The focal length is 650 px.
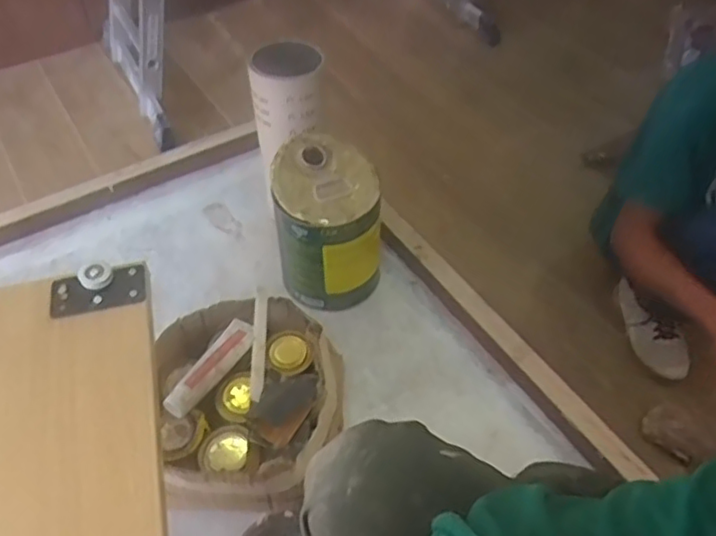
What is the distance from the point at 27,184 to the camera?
1.76 m

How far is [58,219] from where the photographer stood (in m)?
1.15

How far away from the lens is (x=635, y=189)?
144.8 cm

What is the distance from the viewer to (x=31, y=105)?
6.504 feet

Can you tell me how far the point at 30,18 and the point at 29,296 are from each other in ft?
6.28

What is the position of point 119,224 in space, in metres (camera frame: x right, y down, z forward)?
(-0.432, -0.079, 1.174)

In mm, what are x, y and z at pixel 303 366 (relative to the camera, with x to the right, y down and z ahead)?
(-74, 134, 881)

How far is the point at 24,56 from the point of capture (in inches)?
87.48

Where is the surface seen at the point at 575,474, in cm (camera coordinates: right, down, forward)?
(12.8, 12.1, 38.1)

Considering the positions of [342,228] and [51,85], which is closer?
[342,228]

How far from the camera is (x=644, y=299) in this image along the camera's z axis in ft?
4.51

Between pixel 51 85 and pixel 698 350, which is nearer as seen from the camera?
pixel 698 350

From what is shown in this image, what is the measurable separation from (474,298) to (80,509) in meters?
0.64

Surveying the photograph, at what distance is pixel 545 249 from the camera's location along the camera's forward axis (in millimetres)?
1657

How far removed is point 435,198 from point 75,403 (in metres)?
1.37

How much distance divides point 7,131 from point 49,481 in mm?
1717

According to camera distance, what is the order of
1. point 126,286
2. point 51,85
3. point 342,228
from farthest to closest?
point 51,85
point 342,228
point 126,286

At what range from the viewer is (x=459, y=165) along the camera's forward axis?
187.2 cm

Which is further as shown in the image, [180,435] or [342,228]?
[342,228]

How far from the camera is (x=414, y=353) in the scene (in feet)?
3.26

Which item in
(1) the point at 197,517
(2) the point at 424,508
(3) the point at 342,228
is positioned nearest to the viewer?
(2) the point at 424,508

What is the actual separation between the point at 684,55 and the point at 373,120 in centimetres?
99.1

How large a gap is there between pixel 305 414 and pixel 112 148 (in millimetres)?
1371
